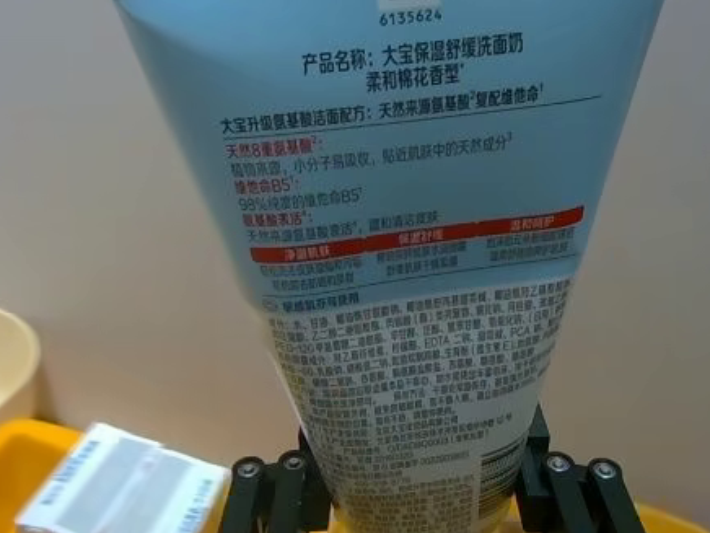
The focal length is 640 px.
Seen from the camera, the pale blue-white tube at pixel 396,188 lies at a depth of 0.091 metres.
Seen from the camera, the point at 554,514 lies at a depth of 0.139 metres.
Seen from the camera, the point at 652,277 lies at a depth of 0.266 metres.
